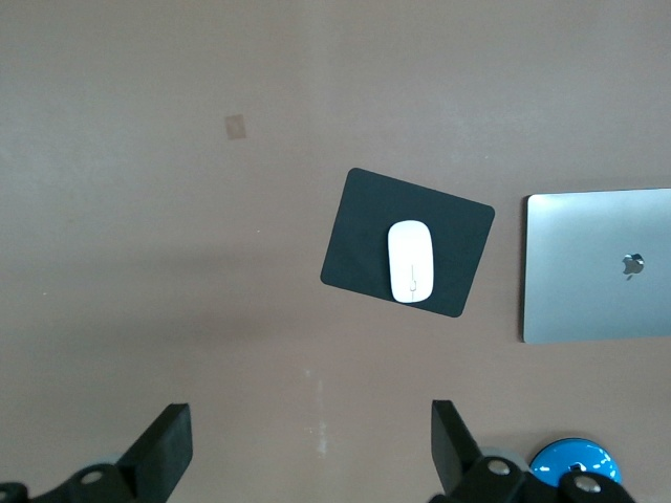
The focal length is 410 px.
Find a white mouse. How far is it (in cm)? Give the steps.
Pixel: (411, 248)
Edges: (408, 220), (414, 301)
Size in pixels = sqrt((414 - 408)**2 + (301 - 220)**2) = 81 px
Physical size ~ 11.0 cm
Distance from the camera = focal length * physical size / size in pixels = 410 * 11.0 / 81 = 55.7 cm
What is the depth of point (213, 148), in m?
0.527
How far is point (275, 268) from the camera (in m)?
0.556
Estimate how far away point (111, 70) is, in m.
0.508
